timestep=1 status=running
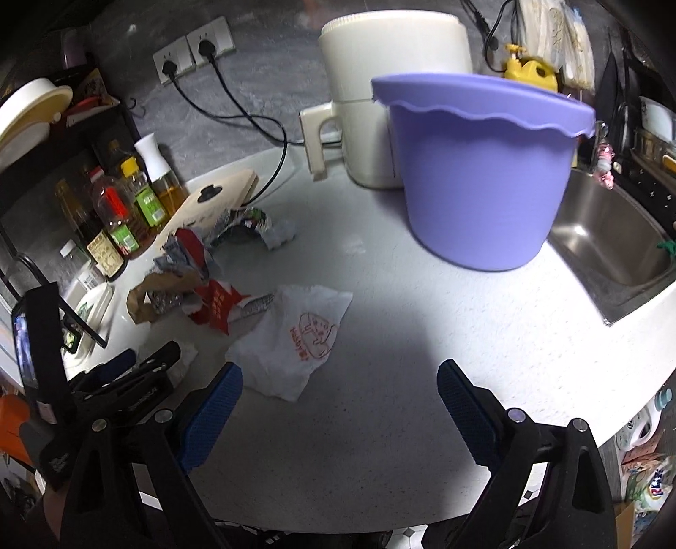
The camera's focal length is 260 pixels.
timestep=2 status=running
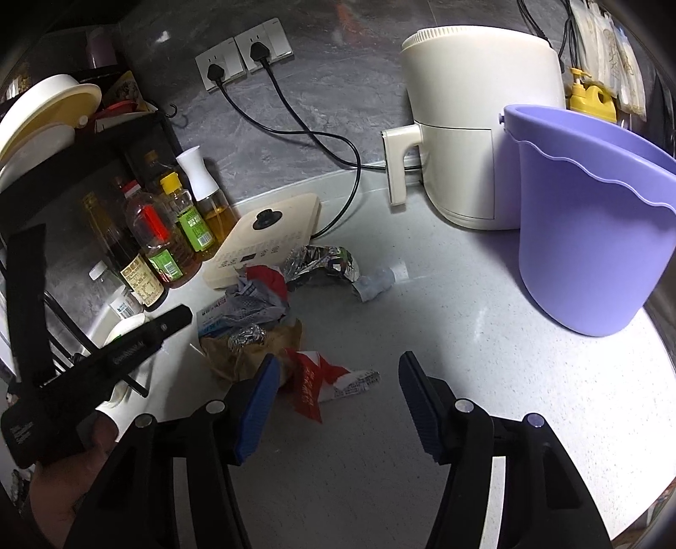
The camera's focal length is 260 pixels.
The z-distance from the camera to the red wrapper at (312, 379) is one hundred ninety millimetres.
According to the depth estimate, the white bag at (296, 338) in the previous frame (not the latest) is two hundred eight millimetres from the camera.
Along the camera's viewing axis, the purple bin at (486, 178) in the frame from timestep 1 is one hundred forty-one millimetres out.
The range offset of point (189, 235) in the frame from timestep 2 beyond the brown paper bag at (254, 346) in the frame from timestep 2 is two hundred eighteen millimetres.
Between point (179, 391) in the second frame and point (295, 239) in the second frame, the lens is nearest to point (179, 391) in the second frame.
